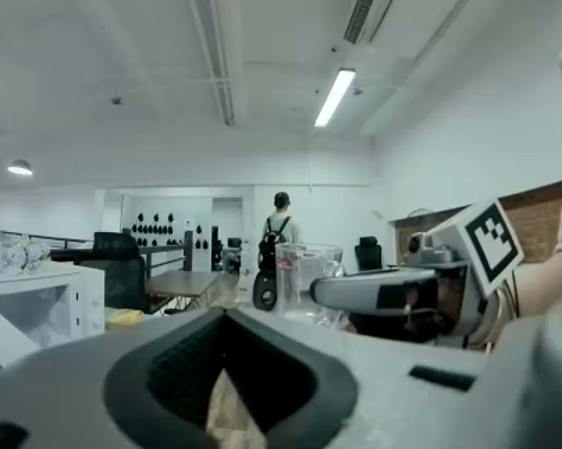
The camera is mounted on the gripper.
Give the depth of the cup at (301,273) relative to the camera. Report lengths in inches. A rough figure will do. About 8 inches from the camera.
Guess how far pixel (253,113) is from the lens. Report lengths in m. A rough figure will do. Roughly 3.69 meters from the viewpoint.
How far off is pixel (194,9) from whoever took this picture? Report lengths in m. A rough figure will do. 1.35 meters from the camera.
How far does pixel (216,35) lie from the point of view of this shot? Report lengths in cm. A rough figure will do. Depth: 176 centimeters.
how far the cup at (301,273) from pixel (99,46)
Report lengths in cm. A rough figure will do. Estimated: 346 centimeters.
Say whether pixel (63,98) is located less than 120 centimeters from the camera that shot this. no
